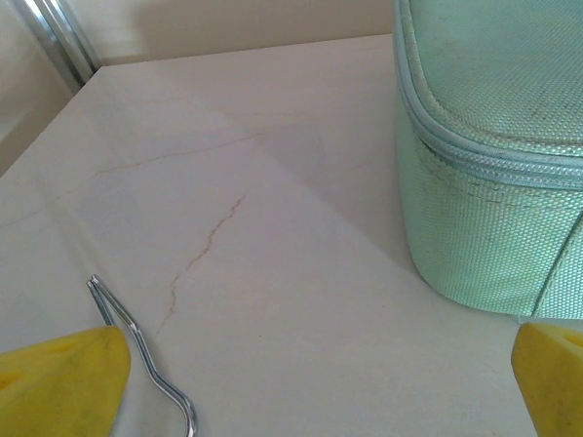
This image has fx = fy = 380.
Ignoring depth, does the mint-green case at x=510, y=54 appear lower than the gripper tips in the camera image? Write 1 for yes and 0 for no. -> 0.
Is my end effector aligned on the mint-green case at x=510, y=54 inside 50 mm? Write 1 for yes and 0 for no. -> 0
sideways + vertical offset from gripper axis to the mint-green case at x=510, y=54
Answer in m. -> You'd move 0.079 m to the right and 0.059 m up.
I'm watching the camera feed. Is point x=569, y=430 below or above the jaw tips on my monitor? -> Point x=569, y=430 appears below the jaw tips in the camera image.
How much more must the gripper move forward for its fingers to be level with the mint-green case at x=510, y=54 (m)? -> 0.098 m in the pointing direction.
